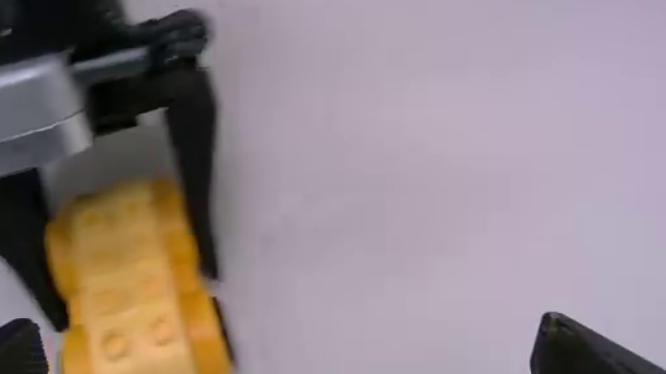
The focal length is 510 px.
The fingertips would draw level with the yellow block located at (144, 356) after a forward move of 5.7 cm.
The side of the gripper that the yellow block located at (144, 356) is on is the left.
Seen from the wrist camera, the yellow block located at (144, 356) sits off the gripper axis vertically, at 6.5 cm down.
